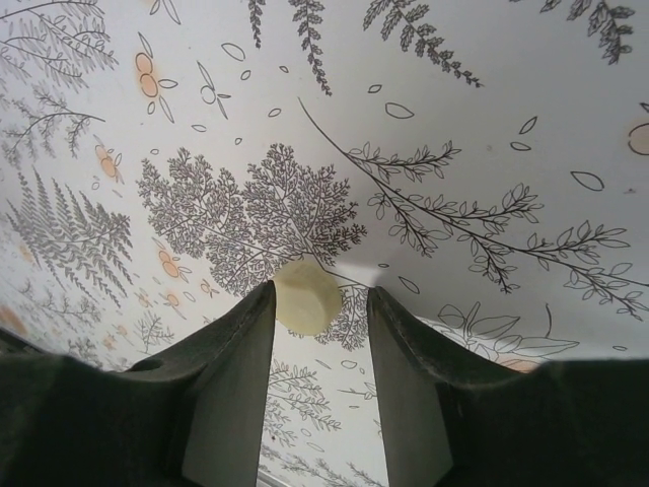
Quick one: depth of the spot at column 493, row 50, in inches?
3.7 in from the camera.
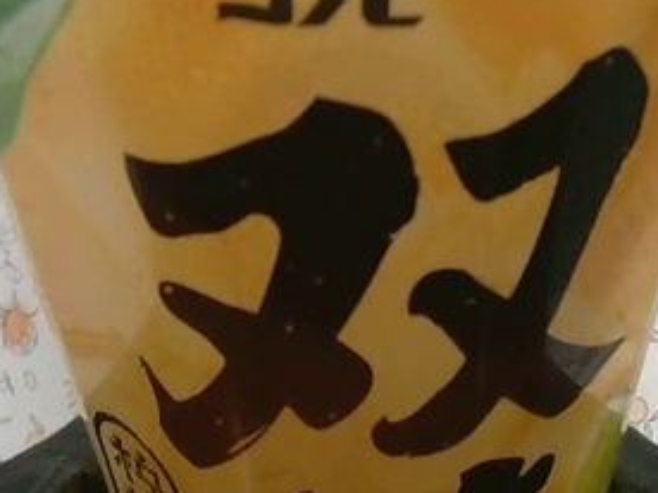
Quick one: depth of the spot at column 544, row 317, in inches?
2.5 in from the camera.
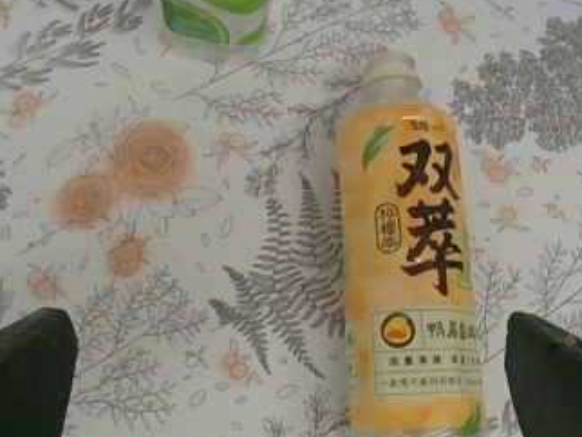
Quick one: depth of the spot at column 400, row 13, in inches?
17.0 in from the camera.
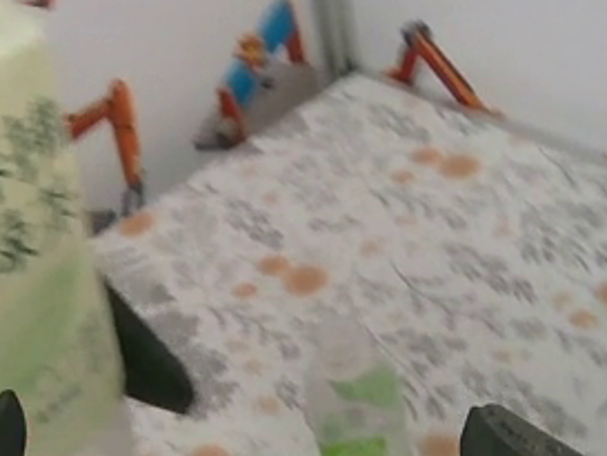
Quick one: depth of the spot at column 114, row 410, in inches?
8.1 in from the camera.
